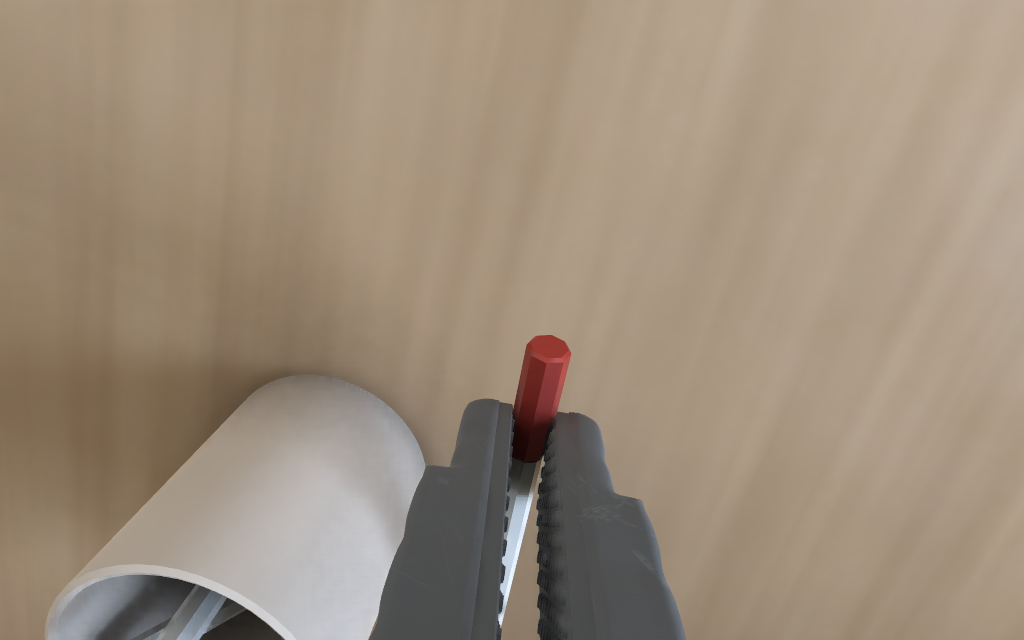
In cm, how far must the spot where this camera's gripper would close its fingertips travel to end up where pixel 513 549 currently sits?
3.2

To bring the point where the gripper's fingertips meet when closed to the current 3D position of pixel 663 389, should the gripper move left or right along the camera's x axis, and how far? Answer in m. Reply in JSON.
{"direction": "right", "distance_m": 0.043}

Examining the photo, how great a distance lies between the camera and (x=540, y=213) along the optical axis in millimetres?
243

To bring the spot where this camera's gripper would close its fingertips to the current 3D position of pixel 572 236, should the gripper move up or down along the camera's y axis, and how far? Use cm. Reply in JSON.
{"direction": "up", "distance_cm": 5.6}

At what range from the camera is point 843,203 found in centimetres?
22.6

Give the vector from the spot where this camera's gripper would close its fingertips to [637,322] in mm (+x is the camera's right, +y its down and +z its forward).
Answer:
(34, -31, 46)

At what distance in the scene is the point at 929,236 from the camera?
226 mm

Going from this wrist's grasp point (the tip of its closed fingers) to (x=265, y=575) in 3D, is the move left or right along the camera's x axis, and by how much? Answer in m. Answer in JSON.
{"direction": "left", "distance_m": 0.062}

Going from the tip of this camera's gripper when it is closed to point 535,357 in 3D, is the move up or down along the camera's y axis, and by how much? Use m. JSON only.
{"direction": "up", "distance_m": 0.024}

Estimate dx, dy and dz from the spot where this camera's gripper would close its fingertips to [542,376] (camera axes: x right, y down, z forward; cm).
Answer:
(0.3, -2.0, -2.1)

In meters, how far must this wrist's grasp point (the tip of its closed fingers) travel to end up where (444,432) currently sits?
0.080

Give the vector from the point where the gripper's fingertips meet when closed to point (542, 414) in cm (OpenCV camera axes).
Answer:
(0.4, -1.1, -1.4)

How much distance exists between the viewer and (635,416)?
0.266m

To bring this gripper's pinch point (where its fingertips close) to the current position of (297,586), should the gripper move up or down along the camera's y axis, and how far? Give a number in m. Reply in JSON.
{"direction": "down", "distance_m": 0.033}

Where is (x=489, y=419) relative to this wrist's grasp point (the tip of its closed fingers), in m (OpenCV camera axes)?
(-0.008, -0.010, -0.019)

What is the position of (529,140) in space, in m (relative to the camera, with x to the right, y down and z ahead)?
(0.005, -0.050, 0.234)

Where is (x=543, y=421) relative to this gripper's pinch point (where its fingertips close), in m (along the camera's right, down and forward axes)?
(0.004, -0.009, -0.013)

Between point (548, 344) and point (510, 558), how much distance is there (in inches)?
2.73
